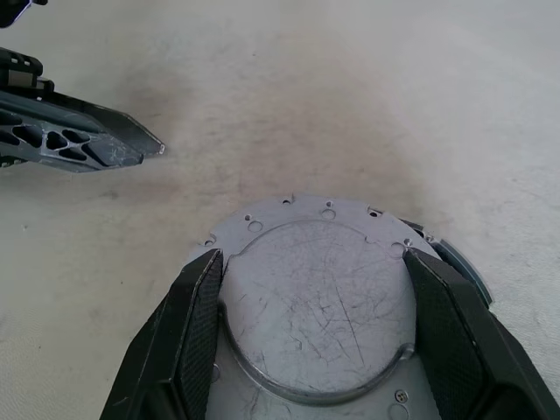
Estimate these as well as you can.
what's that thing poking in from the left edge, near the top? It's a dark, pointed mechanical part with cutouts along its side, possibly a finger of another gripper.
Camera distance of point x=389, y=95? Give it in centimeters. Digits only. 18.6
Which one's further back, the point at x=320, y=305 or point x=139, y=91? point x=139, y=91
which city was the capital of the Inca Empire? Cusco
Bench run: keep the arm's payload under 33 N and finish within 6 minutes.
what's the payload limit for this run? The payload has to stay under 33 N.
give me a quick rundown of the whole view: A scratched grey metal disc with small holes around its rim sits at the bottom, with a black textured finger on either side. A dark pointed part with cutouts comes in at upper left. The background is a plain pale beige surface with soft shadows.
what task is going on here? No clear task visible
